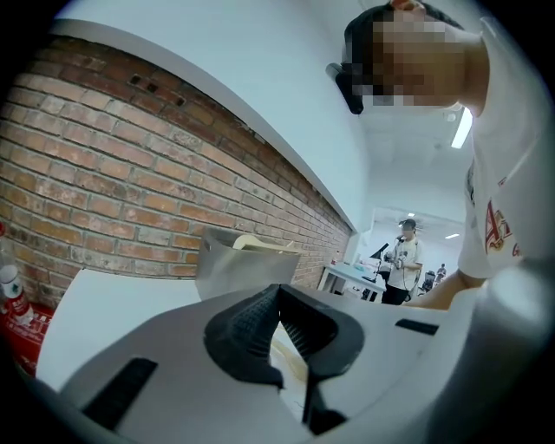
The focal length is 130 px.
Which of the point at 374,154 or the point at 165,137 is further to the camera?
the point at 374,154

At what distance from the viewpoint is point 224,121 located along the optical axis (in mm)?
430

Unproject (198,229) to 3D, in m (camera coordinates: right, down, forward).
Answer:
(-0.302, 0.030, 0.461)

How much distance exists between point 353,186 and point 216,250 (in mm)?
1653

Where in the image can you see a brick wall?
(129, 173)

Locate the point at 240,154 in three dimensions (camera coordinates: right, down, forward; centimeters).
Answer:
(-15.6, -29.0, 52.2)

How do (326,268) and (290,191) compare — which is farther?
(326,268)

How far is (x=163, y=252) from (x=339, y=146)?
1.307 meters

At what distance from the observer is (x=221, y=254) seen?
0.317m

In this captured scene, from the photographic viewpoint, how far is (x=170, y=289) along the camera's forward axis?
1.146ft

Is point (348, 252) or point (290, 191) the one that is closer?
point (290, 191)

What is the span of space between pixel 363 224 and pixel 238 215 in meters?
2.663

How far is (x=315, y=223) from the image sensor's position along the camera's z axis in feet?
3.811

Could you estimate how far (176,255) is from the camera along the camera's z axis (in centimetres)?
41.1

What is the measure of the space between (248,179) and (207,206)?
0.731 ft

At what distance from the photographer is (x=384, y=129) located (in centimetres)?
150.8

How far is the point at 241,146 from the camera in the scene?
0.515 meters

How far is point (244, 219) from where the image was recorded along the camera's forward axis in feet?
2.000
